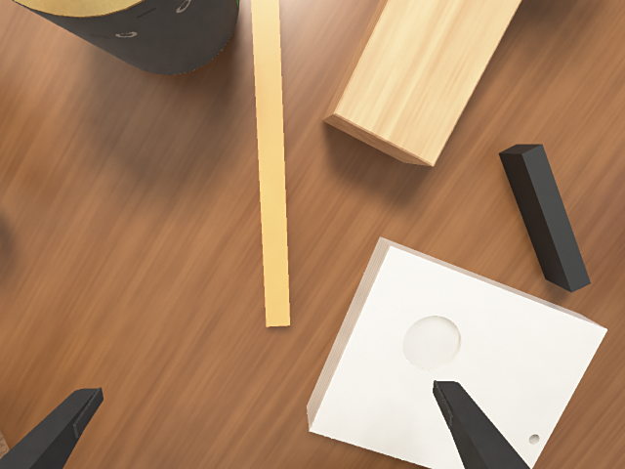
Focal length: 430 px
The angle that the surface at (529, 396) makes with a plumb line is 90°.
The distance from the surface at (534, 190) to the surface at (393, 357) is 0.12 m.
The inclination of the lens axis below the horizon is 78°.
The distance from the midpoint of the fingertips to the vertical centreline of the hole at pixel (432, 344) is 0.09 m.
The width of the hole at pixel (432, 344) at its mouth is 0.03 m.
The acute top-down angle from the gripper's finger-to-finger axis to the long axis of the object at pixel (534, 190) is 65°.
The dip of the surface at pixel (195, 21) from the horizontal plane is 90°.
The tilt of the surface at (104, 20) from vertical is 1°.
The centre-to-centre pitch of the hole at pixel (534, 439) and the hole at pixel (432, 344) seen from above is 0.09 m.
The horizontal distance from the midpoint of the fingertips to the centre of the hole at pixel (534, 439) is 0.18 m.
